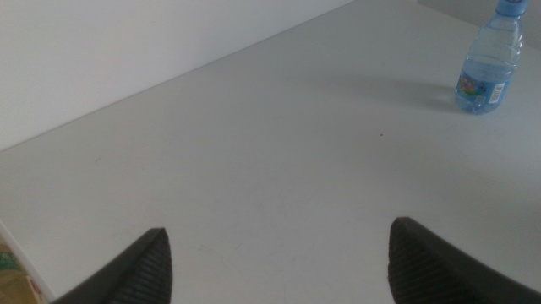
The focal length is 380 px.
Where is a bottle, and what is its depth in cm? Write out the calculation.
Position in the image: (493, 56)
Endpoints: (471, 45), (517, 64)
Apparent size = √((517 - 471)² + (64 - 45)²) = 50 px
Physical size ≈ 6.4 cm
Distance from the camera = focal length × physical size / apparent size = 380 × 6.4 / 50 = 48.6 cm
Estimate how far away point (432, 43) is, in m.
0.72
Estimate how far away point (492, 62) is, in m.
0.50
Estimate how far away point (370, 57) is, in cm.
70.5
